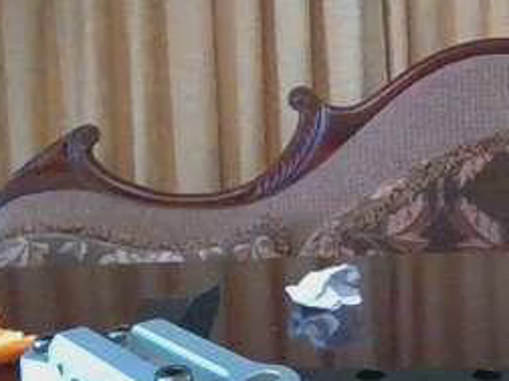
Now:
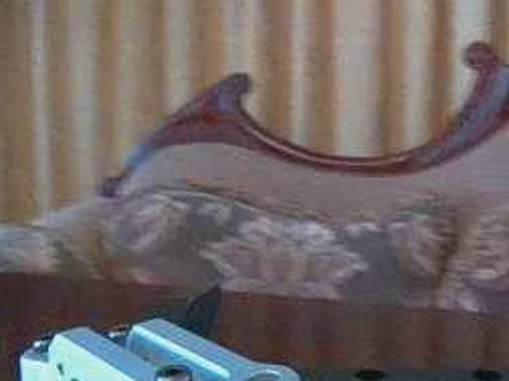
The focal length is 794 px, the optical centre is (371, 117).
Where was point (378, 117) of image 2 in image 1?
[215, 157]
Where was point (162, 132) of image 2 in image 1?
[13, 183]
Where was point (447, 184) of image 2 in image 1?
[281, 209]
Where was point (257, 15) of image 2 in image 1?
[96, 72]
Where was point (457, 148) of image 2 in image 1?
[288, 178]
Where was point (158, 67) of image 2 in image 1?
out of view
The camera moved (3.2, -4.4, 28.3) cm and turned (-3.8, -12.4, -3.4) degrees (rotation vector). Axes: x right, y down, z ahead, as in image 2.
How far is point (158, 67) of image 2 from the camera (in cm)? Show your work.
Same point in image 1: out of view, so can't triangulate
Estimated depth ~ 243.9 cm
